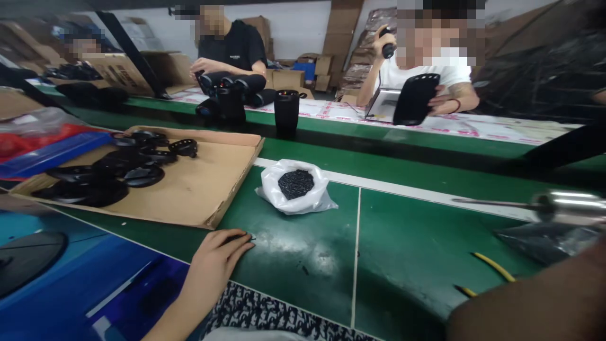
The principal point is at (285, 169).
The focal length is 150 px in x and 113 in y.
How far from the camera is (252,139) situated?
16.95 inches

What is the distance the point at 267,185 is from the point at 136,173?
0.36m

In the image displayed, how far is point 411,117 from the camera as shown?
0.45m

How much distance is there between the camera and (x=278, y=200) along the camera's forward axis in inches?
9.89

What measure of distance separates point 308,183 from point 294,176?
3.6cm

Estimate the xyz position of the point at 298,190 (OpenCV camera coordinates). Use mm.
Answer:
(26, 55, 292)

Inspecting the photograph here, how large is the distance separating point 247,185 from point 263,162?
4.36 inches

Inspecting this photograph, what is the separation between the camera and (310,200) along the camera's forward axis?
25.7 centimetres

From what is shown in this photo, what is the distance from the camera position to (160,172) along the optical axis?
0.39 metres

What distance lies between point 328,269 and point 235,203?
0.24 m

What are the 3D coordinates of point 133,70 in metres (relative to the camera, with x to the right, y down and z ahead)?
(-0.797, -0.689, 0.772)

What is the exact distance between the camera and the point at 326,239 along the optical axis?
28.0cm

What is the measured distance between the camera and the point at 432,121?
672 millimetres

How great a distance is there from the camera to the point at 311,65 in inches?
106.82

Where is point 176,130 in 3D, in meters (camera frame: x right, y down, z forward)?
(-0.353, -0.167, 0.479)

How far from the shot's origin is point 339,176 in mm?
388

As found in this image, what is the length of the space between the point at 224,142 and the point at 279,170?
249mm

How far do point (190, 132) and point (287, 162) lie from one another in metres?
0.37
